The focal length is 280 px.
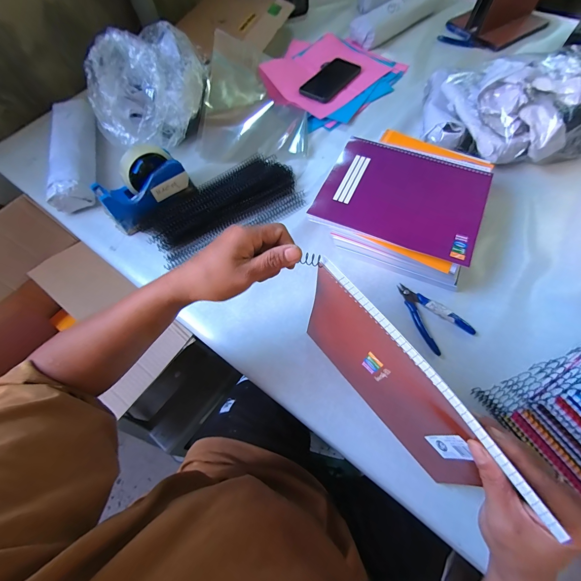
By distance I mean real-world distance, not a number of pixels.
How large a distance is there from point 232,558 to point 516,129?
74.2 cm

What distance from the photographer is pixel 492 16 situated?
0.715 meters

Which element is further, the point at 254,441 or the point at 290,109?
the point at 290,109

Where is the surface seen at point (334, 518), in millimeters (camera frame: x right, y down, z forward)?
(65, 335, 411)

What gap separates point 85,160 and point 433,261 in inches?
27.42

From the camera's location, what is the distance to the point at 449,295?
1.452ft

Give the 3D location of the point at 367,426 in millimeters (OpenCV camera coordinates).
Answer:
(103, 182, 372)

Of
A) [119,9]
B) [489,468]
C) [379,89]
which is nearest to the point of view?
[489,468]

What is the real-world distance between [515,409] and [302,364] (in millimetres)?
265

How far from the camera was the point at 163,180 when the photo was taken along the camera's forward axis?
50.8 centimetres

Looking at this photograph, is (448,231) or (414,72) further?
(414,72)

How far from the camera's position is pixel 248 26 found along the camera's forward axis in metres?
0.701

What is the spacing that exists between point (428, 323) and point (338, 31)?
93.1 cm

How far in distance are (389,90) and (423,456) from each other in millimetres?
767

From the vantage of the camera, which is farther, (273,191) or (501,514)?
(273,191)

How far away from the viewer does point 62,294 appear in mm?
669

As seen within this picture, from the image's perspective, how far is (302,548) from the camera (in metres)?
0.286

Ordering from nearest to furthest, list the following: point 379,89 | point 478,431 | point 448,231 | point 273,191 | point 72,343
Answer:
point 478,431, point 72,343, point 448,231, point 273,191, point 379,89

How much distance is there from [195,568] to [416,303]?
402mm

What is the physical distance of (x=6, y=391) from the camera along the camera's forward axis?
24.8cm

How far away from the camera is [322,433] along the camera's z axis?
381mm

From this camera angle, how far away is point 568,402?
0.278 metres

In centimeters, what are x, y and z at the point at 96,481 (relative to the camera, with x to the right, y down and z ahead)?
(-16.1, 15.8, 23.2)
